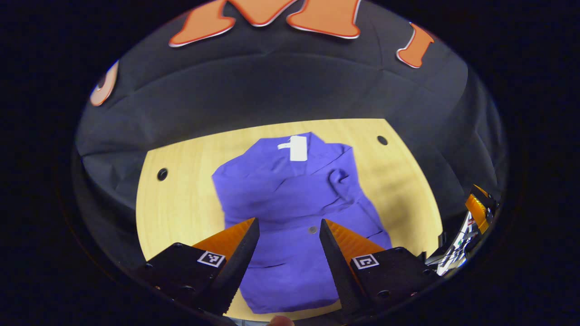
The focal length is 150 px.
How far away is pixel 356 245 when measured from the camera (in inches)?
3.44

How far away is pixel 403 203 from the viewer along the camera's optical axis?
0.375 metres

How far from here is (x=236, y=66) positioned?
0.777ft

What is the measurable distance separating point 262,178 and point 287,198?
97 mm

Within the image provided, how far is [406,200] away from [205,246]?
1.878 feet

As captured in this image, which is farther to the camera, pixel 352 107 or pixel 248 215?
pixel 352 107

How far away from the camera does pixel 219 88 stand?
0.935 feet

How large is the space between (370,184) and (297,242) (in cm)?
30.1

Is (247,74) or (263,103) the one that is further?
(263,103)

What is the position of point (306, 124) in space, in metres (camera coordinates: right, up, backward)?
(0.067, 0.188, -0.539)

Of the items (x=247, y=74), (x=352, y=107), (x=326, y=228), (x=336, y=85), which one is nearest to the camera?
(x=326, y=228)

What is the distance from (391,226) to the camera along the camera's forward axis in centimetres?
33.5

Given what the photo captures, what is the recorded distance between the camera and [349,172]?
1.387 feet

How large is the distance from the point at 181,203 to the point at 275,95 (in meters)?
0.469

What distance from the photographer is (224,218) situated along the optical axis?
33.2 cm

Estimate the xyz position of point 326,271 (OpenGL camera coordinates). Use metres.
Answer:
(0.090, -0.294, -0.261)

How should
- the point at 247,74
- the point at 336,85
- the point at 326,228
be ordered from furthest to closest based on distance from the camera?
the point at 336,85 → the point at 247,74 → the point at 326,228

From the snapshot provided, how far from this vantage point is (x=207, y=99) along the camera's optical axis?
30.9cm

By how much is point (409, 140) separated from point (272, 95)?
86.1 cm

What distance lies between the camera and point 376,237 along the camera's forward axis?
1.029 feet

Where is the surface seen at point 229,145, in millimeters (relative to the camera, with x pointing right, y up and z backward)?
(-208, 85, -466)

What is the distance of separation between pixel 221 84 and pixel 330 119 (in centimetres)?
44.9
